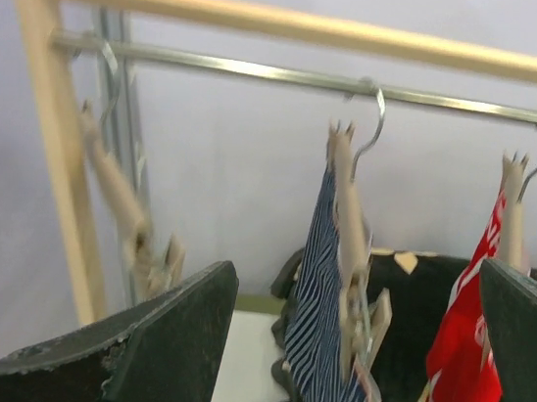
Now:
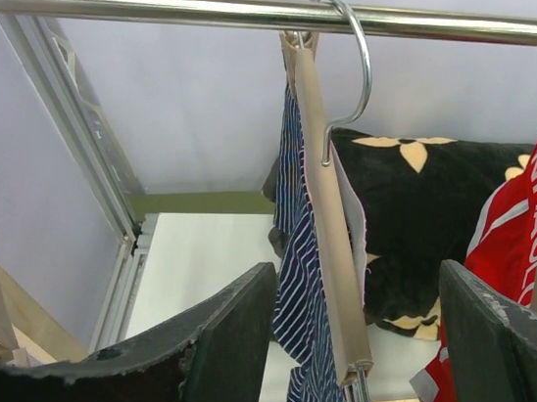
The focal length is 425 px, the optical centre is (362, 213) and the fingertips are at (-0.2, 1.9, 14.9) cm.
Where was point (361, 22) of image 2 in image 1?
[385, 92]
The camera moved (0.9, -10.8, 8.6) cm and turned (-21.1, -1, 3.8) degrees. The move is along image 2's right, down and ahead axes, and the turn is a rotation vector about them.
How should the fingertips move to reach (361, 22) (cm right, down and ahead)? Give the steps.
In image 1: (385, 92)
Lens distortion: small
With the camera's turn undone = (385, 92) rotated by (21.1, 1, -3.8) degrees = (382, -109)
Parallax in y = -109 - 22 = -131 px
Pixels from centre = -109 - 213 = -322 px
Depth = (focal length · move down - pixels from centre · move ahead) / parallax = (425 · (-10.8) - (-322) · 8.6) / (-131) = (-4590 - (-2769.2)) / (-131) = -1820.8 / (-131) = 13.9 cm
Right of the camera = (x - centre x) · depth / focal length = (361 - 362) · 13.9 / 425 = 0.0 cm
Down from the camera = (y - centre y) · depth / focal length = (22 - 213) · 13.9 / 425 = -6.2 cm
From the fingertips = (right, down, depth) - fingertips = (0.0, -6.2, 13.9) - (-0.2, 1.9, 14.9) = (0.2, -8.1, -1.0) cm
Is that point where the fingertips would close? no
